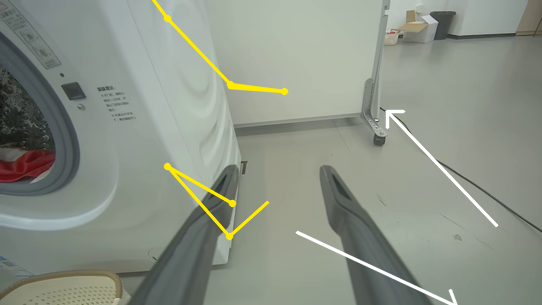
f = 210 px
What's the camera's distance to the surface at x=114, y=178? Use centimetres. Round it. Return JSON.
{"estimate_cm": 34}
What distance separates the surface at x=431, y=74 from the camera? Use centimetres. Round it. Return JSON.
{"estimate_cm": 156}
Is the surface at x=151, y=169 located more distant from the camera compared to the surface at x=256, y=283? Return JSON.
{"estimate": false}
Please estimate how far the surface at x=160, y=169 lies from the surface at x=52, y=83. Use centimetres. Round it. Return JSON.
{"estimate_cm": 17}
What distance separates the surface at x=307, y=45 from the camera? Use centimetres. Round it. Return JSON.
{"estimate_cm": 81}
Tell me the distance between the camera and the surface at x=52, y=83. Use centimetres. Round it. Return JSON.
{"estimate_cm": 26}
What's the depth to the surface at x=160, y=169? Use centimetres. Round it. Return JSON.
{"estimate_cm": 33}
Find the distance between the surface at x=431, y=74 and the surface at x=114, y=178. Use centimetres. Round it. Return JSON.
{"estimate_cm": 210}
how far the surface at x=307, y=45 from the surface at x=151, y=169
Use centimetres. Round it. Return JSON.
{"estimate_cm": 77}
